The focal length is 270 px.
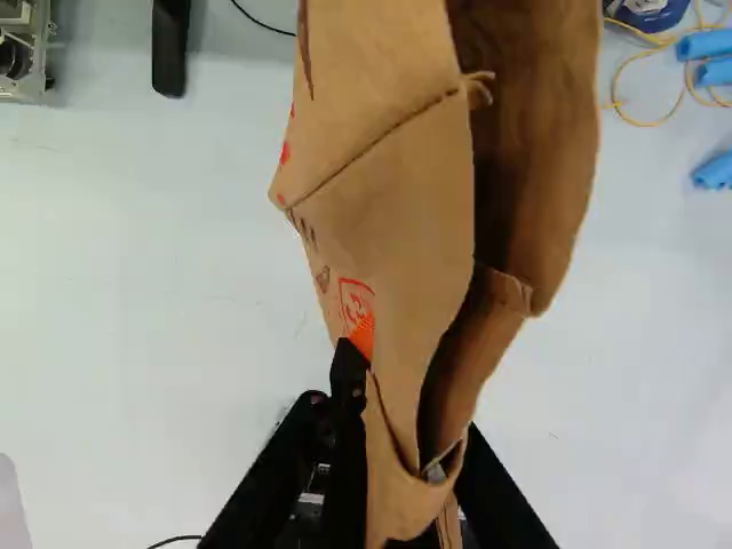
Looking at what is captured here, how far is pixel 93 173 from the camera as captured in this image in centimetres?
72.2

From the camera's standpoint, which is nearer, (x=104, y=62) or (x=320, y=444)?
(x=320, y=444)

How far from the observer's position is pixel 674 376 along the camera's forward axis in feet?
2.65

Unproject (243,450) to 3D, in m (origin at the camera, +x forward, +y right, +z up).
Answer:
(0.848, -0.413, -0.512)

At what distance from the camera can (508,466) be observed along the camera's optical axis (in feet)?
2.79

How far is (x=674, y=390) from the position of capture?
817mm

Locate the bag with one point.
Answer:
(384, 219)

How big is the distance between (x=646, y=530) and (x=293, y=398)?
4.273 ft

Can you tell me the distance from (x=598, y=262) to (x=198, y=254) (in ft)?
3.61

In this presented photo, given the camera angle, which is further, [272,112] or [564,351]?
[564,351]

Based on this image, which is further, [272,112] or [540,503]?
[540,503]

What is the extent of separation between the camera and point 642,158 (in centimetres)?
69.7

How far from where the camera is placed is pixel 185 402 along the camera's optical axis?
827 millimetres

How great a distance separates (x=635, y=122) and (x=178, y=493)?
1.71 m

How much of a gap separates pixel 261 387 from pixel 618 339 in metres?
1.05

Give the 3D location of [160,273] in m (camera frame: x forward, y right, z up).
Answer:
(0.766, -0.604, 0.032)

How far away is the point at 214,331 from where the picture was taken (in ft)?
2.59

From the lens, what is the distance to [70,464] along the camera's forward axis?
871 millimetres
